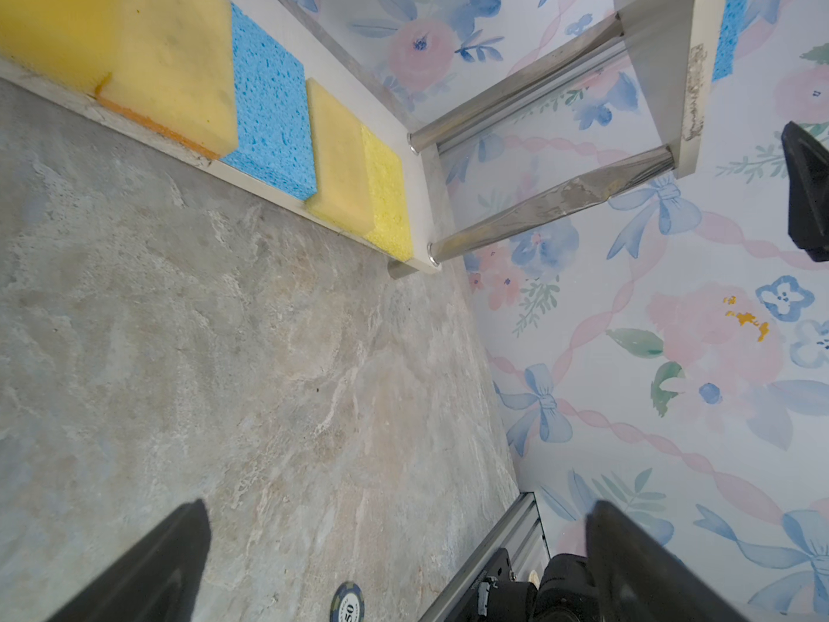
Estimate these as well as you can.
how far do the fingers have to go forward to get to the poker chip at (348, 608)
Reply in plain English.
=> Around 124 mm forward.
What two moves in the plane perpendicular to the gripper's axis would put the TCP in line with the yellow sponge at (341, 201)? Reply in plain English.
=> The offset is 42 mm to the left and 7 mm up.
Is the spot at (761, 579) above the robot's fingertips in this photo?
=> No.
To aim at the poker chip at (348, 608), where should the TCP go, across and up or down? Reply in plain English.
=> About 37 mm to the left and 275 mm down.
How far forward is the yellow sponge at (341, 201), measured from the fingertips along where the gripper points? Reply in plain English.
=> Still 269 mm.
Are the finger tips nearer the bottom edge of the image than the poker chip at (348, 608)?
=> No.
